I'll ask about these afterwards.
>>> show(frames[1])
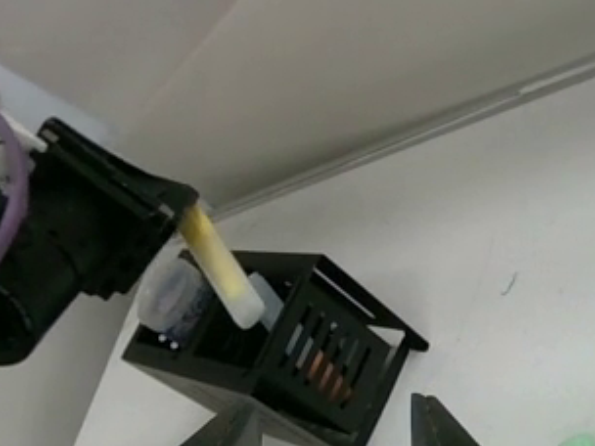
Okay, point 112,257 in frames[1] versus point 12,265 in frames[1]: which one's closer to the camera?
point 12,265 in frames[1]

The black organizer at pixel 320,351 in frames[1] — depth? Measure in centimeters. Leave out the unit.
52.8

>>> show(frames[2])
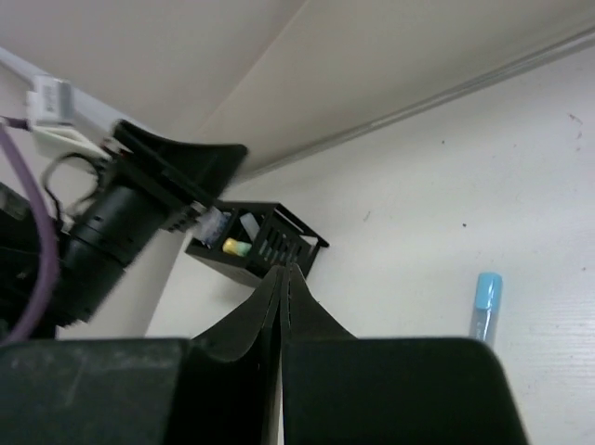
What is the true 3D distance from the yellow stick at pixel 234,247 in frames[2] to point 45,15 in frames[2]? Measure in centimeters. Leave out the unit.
57.6

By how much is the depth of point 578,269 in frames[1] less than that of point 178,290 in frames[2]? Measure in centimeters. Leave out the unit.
30.8

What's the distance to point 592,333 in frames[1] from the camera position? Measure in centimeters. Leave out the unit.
48.8

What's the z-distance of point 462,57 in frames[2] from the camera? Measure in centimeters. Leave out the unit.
58.7

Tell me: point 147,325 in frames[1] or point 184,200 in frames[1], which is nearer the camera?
point 184,200 in frames[1]

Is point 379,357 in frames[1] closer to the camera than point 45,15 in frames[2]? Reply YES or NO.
YES

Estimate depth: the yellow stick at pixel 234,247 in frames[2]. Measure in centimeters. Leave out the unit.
54.4

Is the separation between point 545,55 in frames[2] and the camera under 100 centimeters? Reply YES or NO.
YES

